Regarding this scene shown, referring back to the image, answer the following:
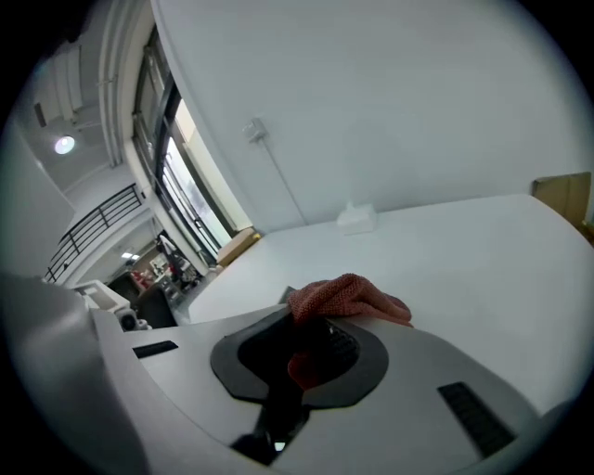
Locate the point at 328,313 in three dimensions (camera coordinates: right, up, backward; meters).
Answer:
(0.016, -0.048, -0.079)

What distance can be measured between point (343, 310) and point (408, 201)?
1.703 feet

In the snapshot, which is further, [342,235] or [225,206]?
[225,206]

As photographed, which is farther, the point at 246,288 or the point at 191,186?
the point at 191,186

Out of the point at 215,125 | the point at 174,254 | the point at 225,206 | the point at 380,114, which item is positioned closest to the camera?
the point at 380,114

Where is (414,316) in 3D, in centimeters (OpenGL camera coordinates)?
(16.0, -11.6, -15.2)

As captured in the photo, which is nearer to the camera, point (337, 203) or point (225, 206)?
point (337, 203)

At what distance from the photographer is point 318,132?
1.422 feet

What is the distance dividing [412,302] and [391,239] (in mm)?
168

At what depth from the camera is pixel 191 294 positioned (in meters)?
2.691

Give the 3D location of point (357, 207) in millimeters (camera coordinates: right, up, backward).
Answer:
(157, 82, -381)

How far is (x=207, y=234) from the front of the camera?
2073 mm

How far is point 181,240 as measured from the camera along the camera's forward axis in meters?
2.891

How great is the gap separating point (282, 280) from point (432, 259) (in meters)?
0.357

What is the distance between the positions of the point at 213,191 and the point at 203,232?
98.2 cm

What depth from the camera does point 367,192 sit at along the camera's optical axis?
0.479 metres

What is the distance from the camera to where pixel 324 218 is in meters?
0.637

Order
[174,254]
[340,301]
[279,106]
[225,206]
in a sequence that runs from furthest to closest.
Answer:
[174,254]
[225,206]
[279,106]
[340,301]

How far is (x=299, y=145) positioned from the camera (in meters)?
0.493

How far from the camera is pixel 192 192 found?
5.491 ft

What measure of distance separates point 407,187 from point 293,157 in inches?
17.67

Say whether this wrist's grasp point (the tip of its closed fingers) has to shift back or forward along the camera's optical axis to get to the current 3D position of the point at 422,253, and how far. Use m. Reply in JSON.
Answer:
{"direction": "forward", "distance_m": 0.118}

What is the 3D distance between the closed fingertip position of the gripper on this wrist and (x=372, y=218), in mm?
339

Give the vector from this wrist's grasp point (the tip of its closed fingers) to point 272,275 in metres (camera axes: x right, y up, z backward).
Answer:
(-0.090, -0.072, -0.324)

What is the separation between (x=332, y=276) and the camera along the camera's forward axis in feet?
1.010

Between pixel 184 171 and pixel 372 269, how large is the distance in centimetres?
238.1

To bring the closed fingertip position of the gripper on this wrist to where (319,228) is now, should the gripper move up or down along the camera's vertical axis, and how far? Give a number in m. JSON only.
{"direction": "up", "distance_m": 0.082}
